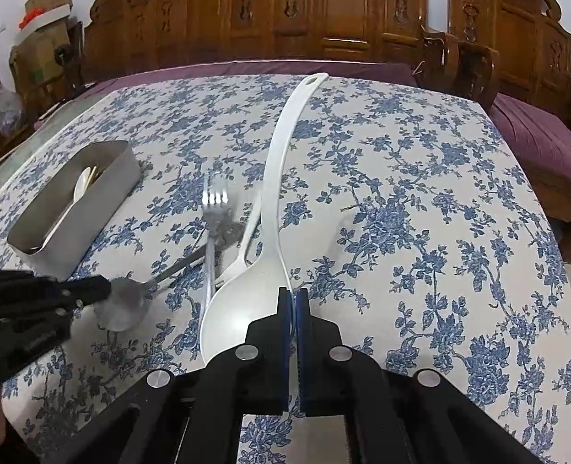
Say how far the metal spoon near [123, 298] is from the white ladle near [269, 212]. Approximately 17.6 cm
Say how far the point at [60, 269] is from the point at [299, 442]. Approximately 29.1 cm
Say how far the point at [329, 380] is from the point at [502, 310]. Approximately 22.5 cm
Say how far the point at [498, 184] is from the point at [72, 378]. Approximately 54.6 cm
Between the white ladle near [269, 212] and the point at [329, 380], what's closest to the camera? The point at [329, 380]
